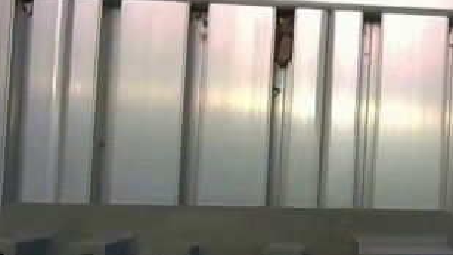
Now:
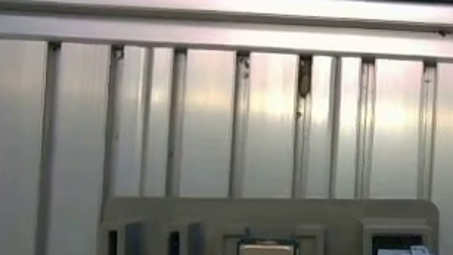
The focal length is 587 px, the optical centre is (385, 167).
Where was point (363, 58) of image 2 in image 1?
[365, 13]
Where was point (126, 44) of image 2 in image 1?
out of view
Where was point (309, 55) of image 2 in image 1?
[290, 8]
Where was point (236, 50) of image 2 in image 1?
[190, 2]
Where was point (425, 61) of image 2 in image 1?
[451, 17]
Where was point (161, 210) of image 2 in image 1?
[73, 222]
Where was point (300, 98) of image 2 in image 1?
[278, 68]
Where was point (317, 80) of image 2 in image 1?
[302, 44]
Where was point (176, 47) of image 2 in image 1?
out of view
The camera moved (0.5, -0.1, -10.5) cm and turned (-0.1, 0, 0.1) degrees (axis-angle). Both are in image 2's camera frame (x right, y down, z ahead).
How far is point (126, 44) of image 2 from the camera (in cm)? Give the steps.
Match in image 1: out of view, so can't triangulate
Depth: about 37.2 cm
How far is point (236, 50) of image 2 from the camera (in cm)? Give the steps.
Match in image 1: (190, 2)
Lens distortion: small
With the camera's turn undone = (190, 2) rotated by (0.1, 0, -0.1) degrees = (190, 1)
Shift in y = 1 - 50 = -49 px
Pixels from centre = 1 - 167 = -166 px
Depth = (focal length * move down - pixels from centre * move ahead) / shift = (587 * (-0.1) - (-166) * (-10.5)) / (-49) = (-58.7 - 1743) / (-49) = -1801.7 / (-49) = 36.8 cm
